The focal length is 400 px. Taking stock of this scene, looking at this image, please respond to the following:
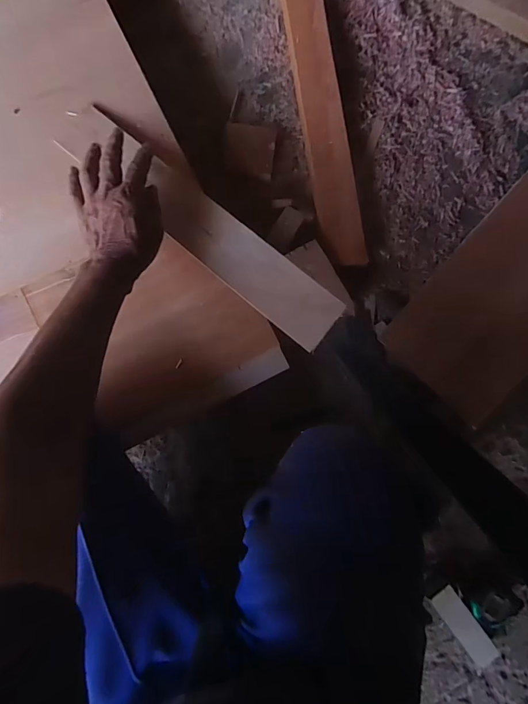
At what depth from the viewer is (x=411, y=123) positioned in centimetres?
66.8

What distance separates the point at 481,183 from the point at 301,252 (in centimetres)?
34.4

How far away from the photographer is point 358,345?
0.631 meters

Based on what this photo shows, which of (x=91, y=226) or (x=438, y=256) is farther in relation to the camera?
(x=438, y=256)

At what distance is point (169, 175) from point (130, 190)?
0.090 m

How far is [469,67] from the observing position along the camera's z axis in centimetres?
68.9

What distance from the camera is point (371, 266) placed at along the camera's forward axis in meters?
0.651

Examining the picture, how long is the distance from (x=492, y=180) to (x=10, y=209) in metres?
0.747

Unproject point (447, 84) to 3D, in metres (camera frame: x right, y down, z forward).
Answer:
(0.312, -0.454, 0.676)

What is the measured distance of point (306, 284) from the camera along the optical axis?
48.3 cm

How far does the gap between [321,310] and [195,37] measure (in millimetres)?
528

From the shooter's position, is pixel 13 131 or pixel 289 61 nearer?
pixel 13 131

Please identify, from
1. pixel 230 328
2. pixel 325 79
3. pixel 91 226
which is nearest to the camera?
pixel 91 226

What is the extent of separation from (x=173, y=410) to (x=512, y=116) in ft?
2.460

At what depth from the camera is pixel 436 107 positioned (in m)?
0.677

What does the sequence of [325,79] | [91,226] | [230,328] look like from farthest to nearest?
[325,79] → [230,328] → [91,226]

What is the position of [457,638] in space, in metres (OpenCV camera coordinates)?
(0.297, 0.439, 0.610)

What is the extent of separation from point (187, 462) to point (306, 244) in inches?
15.19

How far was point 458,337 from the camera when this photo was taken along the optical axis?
0.627 meters

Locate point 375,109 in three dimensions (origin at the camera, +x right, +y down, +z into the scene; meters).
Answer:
(0.185, -0.403, 0.661)

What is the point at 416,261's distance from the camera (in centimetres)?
65.1

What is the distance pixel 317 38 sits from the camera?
625mm
